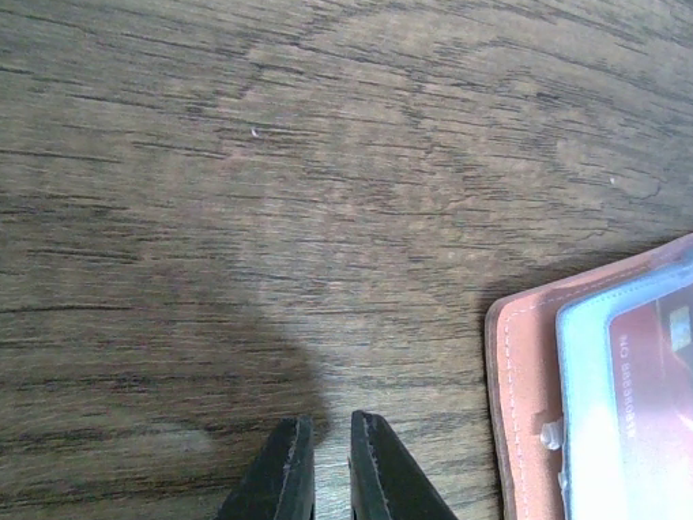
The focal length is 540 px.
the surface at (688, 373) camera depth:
15 centimeters
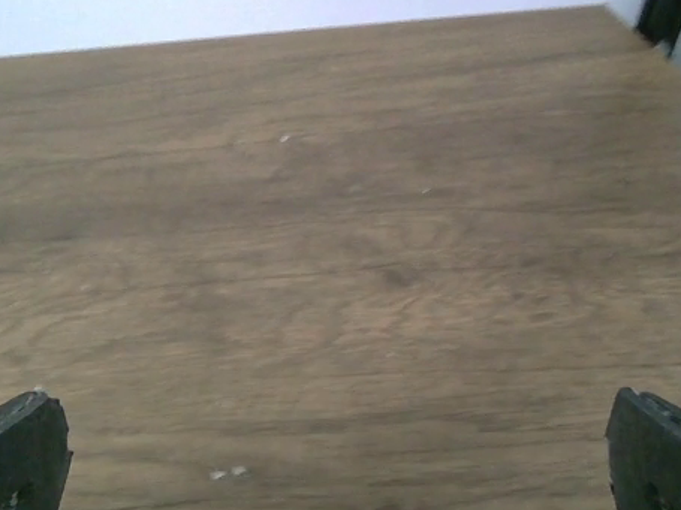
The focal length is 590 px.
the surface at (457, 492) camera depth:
23 centimeters
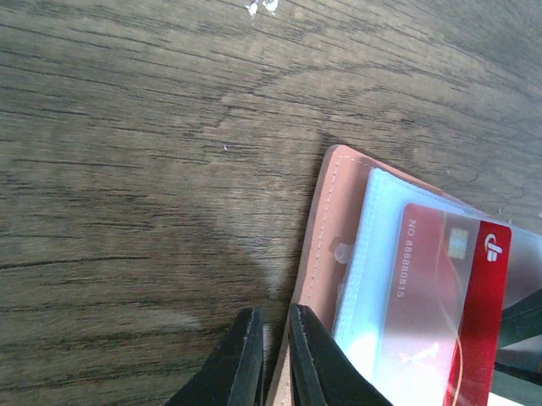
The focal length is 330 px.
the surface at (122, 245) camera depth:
8 centimeters
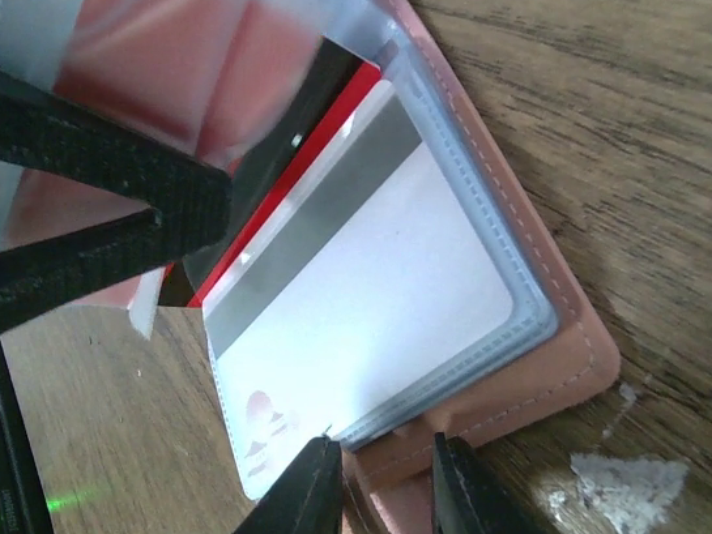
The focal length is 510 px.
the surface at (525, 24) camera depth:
9 centimeters
